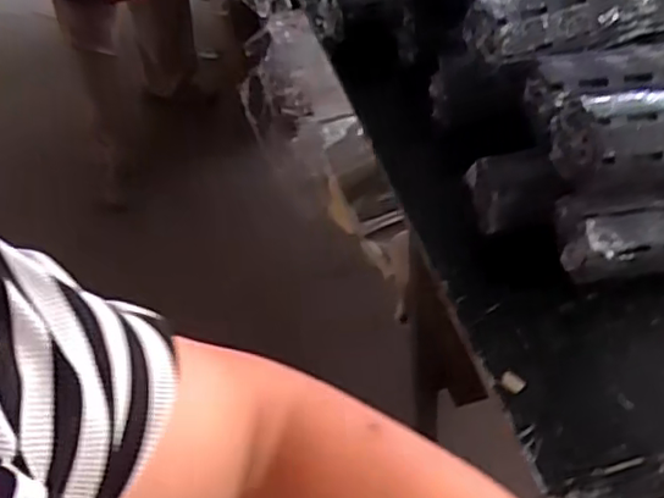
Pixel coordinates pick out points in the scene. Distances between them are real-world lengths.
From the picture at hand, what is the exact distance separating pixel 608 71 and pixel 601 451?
0.36m

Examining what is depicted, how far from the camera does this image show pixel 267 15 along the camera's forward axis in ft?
6.48

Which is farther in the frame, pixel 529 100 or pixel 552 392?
pixel 529 100

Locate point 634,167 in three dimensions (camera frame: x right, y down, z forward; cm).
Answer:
(26.4, -7.1, 61.7)

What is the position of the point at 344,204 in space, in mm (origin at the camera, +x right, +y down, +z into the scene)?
(29, -90, 1480)

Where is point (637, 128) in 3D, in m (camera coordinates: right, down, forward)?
(0.265, -0.104, 0.612)

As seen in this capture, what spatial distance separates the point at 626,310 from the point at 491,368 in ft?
0.44

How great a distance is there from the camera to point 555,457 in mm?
546

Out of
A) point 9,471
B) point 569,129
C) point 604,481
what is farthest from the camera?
point 569,129

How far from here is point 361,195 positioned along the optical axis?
1478 mm

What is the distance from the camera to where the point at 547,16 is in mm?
720

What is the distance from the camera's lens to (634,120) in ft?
2.01

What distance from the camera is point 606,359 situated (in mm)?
600

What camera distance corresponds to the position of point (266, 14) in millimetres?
1981

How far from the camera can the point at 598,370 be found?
59.2 cm

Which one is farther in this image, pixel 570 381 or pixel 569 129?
pixel 569 129

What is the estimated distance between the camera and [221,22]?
7.156ft

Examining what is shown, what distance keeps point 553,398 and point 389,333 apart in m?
0.71

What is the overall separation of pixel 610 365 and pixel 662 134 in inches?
8.05

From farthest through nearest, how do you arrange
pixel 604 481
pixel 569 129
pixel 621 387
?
pixel 569 129
pixel 621 387
pixel 604 481

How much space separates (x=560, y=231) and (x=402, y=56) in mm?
379

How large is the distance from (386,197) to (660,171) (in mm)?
862

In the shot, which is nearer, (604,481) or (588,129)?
(604,481)
